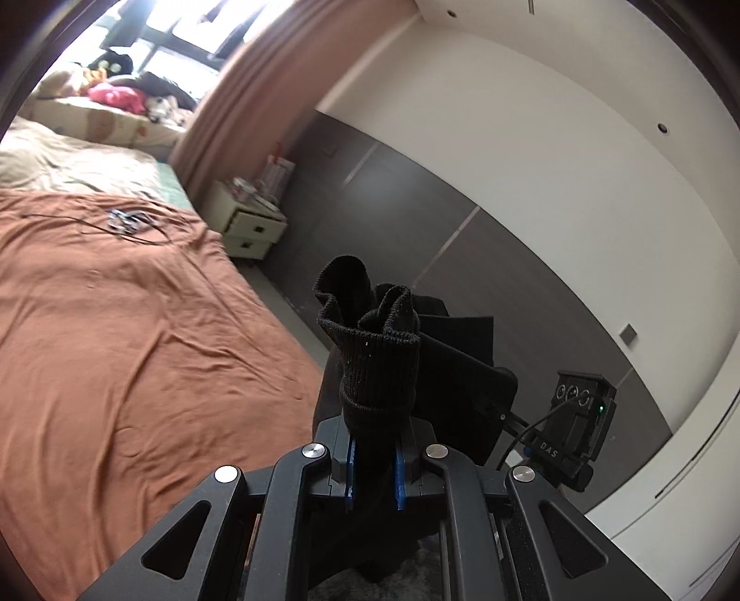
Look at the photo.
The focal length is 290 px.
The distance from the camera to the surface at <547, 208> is 1.116 m.
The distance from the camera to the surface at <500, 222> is 1.220 m.
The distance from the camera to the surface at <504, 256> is 1.225 m.
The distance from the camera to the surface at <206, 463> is 0.346 m.
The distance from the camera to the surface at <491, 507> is 0.063 m.
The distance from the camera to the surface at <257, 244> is 1.657 m.
